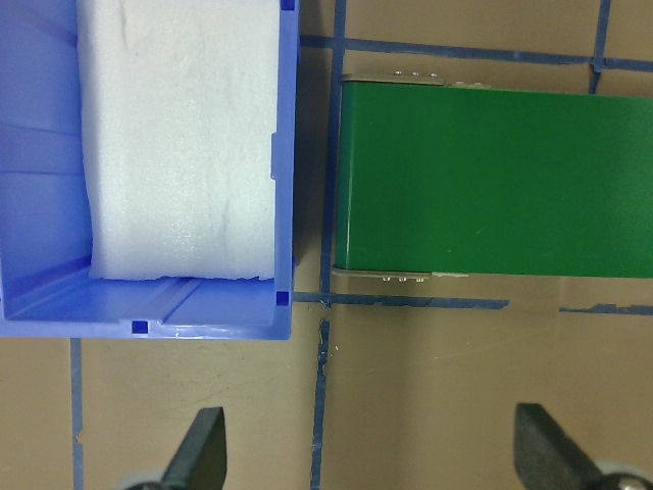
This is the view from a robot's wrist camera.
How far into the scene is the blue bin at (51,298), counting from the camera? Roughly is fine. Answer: Close to 36 centimetres.
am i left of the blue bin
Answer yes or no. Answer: no
